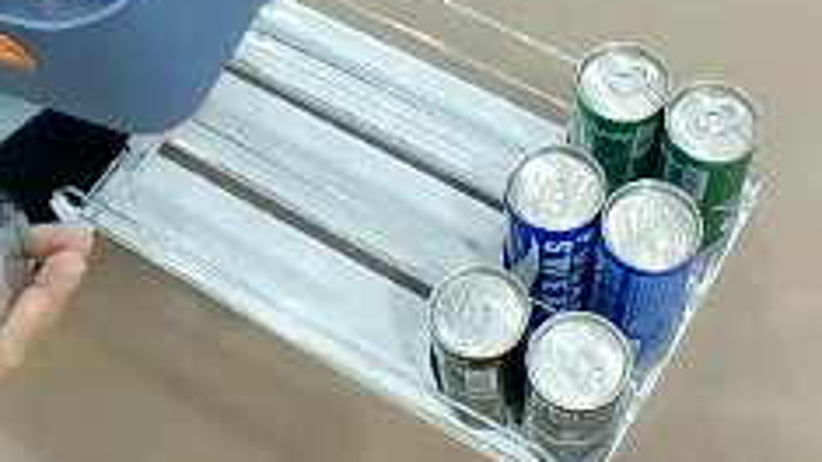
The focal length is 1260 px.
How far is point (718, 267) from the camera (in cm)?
74.2
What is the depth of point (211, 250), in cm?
79.5
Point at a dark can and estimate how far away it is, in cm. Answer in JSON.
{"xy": [477, 316], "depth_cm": 62.5}
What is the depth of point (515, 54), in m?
0.840
